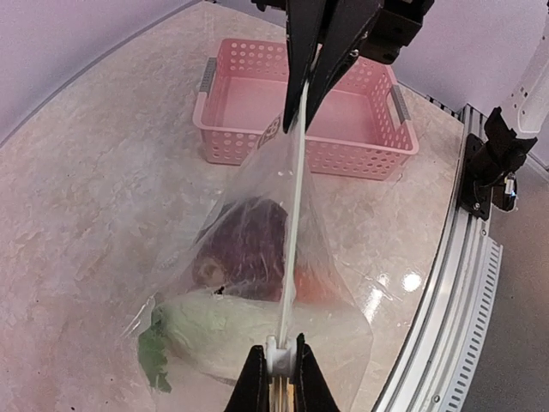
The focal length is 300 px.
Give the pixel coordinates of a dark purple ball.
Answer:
(248,245)

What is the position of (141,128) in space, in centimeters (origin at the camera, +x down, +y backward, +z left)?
(-12.2, -43.0, 20.9)

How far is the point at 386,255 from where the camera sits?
387mm

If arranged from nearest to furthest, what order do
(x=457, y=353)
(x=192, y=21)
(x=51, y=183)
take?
(x=457, y=353)
(x=51, y=183)
(x=192, y=21)

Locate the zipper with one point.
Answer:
(294, 215)

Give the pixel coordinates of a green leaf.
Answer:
(153, 354)

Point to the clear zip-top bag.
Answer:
(248, 184)

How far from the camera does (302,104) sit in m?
0.130

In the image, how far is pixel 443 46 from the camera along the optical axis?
20.57 inches

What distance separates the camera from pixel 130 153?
1.336 feet

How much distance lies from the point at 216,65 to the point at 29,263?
1.278 feet

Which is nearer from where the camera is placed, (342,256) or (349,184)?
(342,256)

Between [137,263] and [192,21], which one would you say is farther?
[192,21]

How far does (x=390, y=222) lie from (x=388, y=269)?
2.80 inches

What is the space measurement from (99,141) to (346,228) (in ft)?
1.279

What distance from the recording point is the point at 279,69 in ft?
1.602

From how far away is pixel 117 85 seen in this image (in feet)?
1.539

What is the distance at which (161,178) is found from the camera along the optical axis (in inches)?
15.56

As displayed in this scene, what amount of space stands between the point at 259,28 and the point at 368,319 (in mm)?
616

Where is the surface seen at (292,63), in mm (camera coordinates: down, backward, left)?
(-66, -130, -8)

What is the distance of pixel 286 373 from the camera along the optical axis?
0.080 meters
